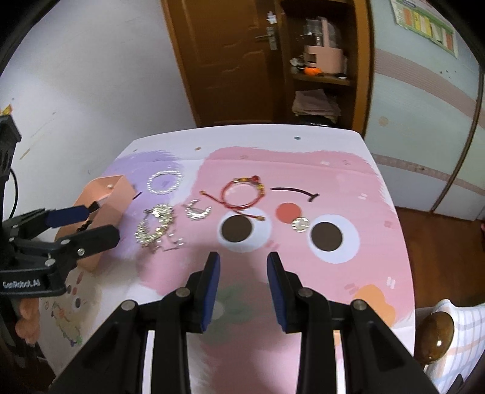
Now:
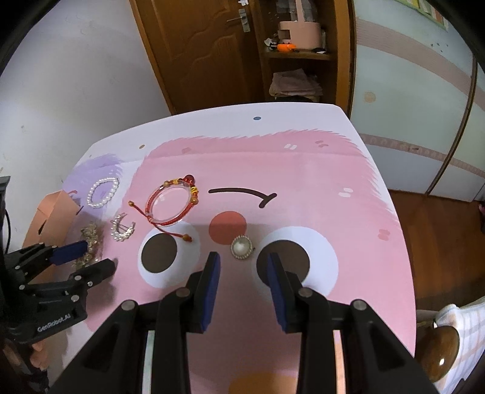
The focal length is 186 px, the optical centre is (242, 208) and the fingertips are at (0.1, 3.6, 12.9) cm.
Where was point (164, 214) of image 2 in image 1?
[239, 201]
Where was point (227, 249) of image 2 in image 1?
[290, 226]
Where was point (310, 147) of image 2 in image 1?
[339, 164]
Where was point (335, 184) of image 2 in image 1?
[357, 192]
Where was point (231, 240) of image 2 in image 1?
[292, 220]
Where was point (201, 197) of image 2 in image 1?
[266, 192]
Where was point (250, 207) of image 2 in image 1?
[302, 201]
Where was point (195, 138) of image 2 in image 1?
[250, 148]
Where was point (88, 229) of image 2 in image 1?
[161, 210]
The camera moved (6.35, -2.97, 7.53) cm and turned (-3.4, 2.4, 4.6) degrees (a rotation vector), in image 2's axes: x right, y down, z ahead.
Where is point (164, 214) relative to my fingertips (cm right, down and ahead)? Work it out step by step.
Match in image 1: (239, 201)
Lens distortion: too large to triangulate
Depth ≈ 18.5 cm
Right of the camera ≈ -8.3 cm
Down from the camera ≈ 0.6 cm
From the fingertips = (right, down, depth) - fingertips = (-8.3, 0.6, 18.5) - (0.1, 3.6, 12.9) = (-8.4, -3.0, 5.6) cm
Would the fingertips close on that exact spot? no
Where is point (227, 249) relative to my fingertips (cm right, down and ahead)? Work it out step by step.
Match in image 1: (290, 226)
Lens distortion: small
Without the rotation = (290, 226) rotated by (3.4, -2.4, -4.6) degrees = (282, 211)
Parallax in x = 282 - 227 = 55 px
Pixels from centre = 282 - 242 = 40 px
Depth = (focal length × move right - pixels from centre × move ahead) / parallax = (186 × 6.35 - 40 × 7.53) / 55 = (1181.1 - 301.2) / 55 = 879.9 / 55 = 16.0 cm
Right of the camera = (x - centre x) × depth / focal length = (227 - 242) × 16.0 / 186 = -1.3 cm
Down from the camera = (y - centre y) × depth / focal length = (249 - 208) × 16.0 / 186 = 3.5 cm
From the fingertips = (right, down, depth) - fingertips = (-1.3, 3.5, 16.0) - (0.1, 3.6, 12.9) = (-1.4, -0.1, 3.1) cm
Would the fingertips close on that exact spot? no
